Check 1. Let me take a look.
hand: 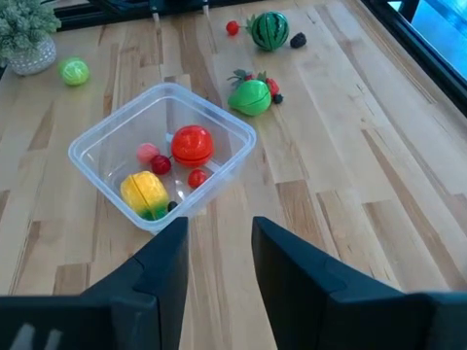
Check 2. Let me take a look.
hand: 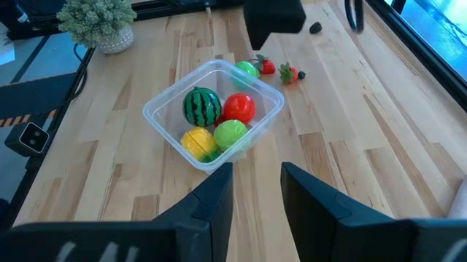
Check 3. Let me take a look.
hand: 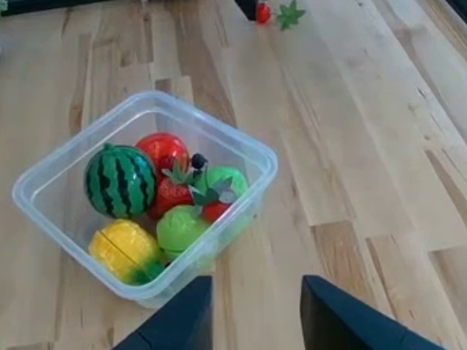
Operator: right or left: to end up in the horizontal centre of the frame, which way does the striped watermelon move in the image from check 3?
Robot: right
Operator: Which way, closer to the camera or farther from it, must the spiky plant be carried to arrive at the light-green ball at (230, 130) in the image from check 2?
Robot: closer
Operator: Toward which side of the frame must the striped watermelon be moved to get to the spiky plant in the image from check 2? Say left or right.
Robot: left
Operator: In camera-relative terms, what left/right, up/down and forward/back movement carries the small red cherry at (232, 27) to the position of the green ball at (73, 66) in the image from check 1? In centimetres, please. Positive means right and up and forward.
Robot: (-28, -9, -6)
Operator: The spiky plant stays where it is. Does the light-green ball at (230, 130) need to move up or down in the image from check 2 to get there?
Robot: up
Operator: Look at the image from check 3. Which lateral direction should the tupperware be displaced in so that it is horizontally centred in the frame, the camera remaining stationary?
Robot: right
